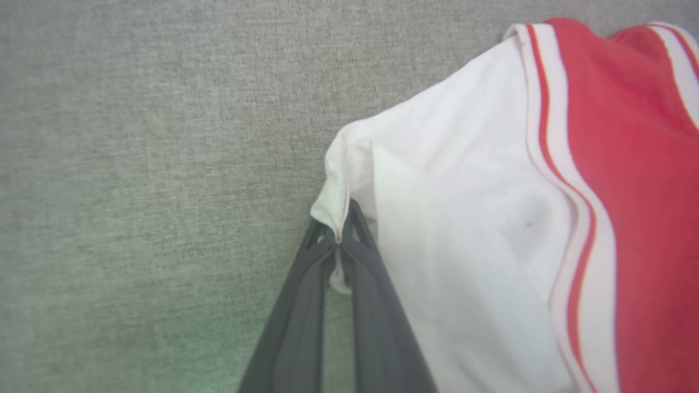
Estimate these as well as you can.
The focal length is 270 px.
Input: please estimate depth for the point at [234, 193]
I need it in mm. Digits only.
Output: 93
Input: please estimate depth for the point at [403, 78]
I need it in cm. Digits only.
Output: 10.5
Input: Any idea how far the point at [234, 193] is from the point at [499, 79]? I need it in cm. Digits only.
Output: 11.5
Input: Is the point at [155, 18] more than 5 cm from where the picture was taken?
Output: Yes.
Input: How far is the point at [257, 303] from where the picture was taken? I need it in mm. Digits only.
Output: 93
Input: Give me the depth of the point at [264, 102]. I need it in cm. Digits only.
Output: 9.7
